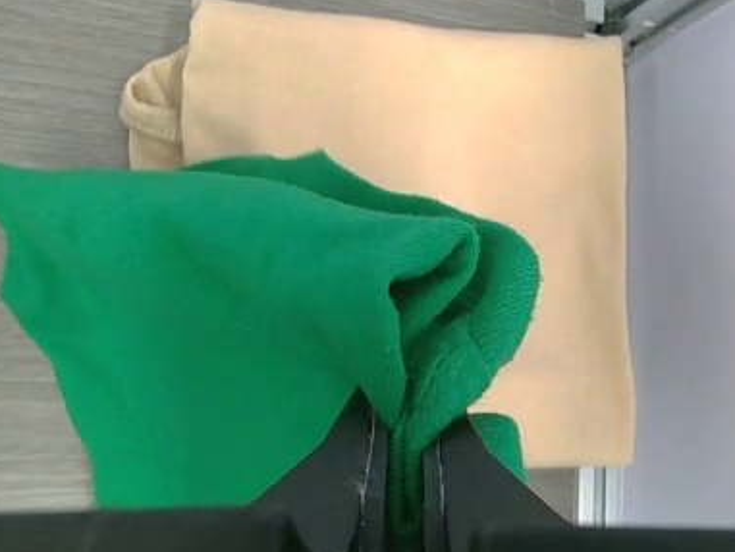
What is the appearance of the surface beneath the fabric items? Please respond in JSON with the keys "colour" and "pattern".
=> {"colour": "grey", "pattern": "wood grain"}
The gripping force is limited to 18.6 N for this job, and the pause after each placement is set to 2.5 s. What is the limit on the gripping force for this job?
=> The gripping force is limited to 18.6 N.
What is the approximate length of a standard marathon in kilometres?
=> About 42.2 kilometres
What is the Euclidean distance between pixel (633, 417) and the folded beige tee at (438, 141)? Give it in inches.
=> Looks like 7.1 inches.
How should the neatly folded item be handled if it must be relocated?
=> It should be supported from underneath and kept level so that its folds remain intact.
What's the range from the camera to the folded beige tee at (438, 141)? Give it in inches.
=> 14.8 inches, roughly.
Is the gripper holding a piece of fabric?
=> Yes, the gripper is holding a piece of fabric between its fingers.
